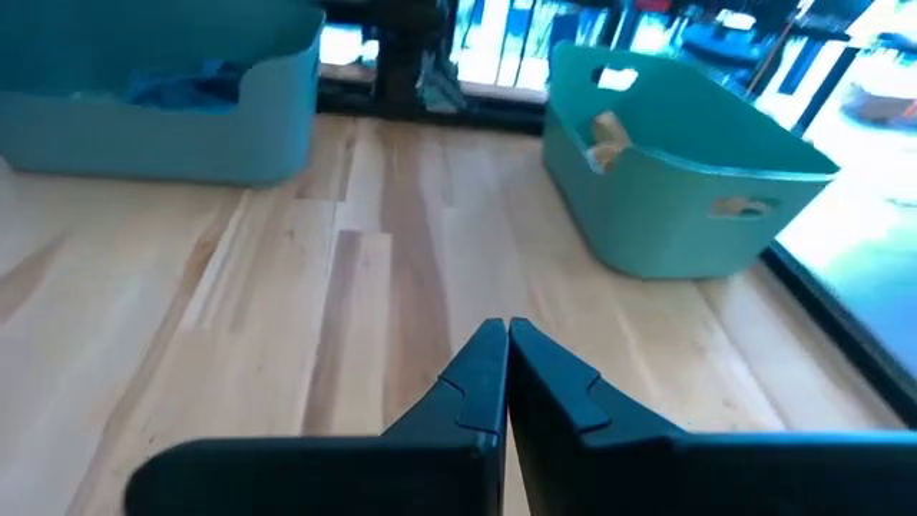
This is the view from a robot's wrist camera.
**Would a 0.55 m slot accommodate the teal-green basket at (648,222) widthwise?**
yes

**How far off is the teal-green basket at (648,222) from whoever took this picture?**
roughly 35.8 cm

